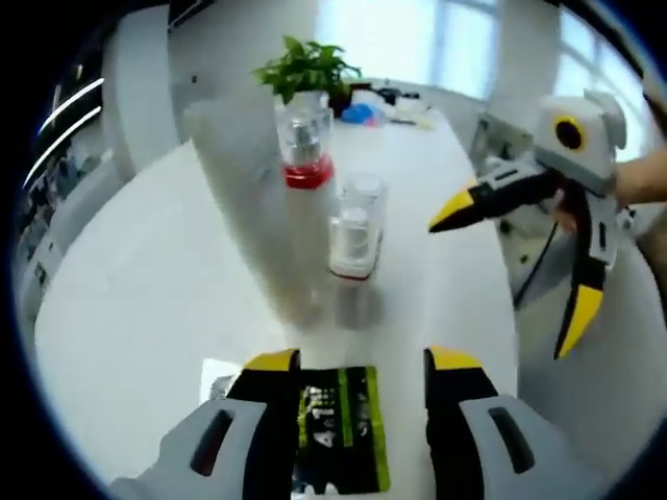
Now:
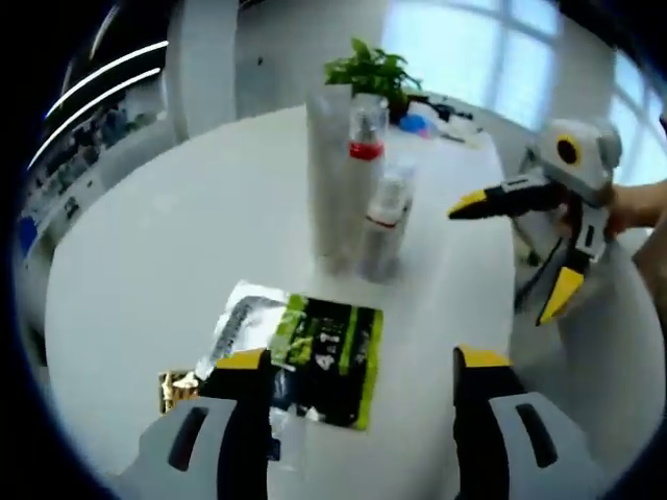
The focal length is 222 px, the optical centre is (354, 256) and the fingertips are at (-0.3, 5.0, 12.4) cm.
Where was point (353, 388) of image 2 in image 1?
[365, 456]
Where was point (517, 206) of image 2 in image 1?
[507, 203]
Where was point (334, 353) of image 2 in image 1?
[333, 427]
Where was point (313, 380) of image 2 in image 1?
[319, 459]
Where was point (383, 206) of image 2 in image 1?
[349, 256]
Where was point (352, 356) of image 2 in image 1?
[354, 425]
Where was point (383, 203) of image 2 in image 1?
[348, 252]
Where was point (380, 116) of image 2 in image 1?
[322, 118]
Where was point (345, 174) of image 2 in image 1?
[289, 211]
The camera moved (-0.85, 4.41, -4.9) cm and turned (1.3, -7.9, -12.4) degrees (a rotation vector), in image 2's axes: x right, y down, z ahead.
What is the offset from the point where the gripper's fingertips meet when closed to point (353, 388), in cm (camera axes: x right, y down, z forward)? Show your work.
Same point in image 1: (365, 456)
Lens distortion: too large to triangulate
Depth ≈ 16.0 cm
Right of the camera ≈ -0.1 cm
Down from the camera ≈ 10.9 cm
From the fingertips = (right, down, depth) - fingertips = (-0.1, 10.9, 16.0) - (-0.3, 5.0, 12.4) = (0.2, 5.9, 3.6) cm
Would closing now pinch that exact spot? no
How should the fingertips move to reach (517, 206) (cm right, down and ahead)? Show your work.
Same point in image 1: (507, 203)
Lens distortion: too large to triangulate
Depth ≈ 18.3 cm
Right of the camera ≈ 17.2 cm
Down from the camera ≈ -5.2 cm
From the fingertips = (right, down, depth) - fingertips = (17.2, -5.2, 18.3) - (-0.3, 5.0, 12.4) = (17.5, -10.2, 5.9) cm
Would closing now pinch that exact spot? no
